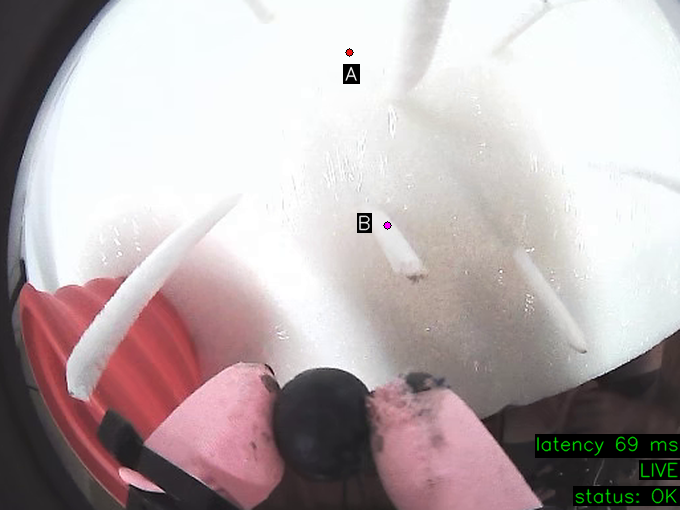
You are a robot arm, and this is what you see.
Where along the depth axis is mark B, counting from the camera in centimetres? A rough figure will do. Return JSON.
{"result_cm": 15}
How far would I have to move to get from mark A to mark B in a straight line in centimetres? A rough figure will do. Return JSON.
{"result_cm": 5}
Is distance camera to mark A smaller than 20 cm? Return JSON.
{"result": true}
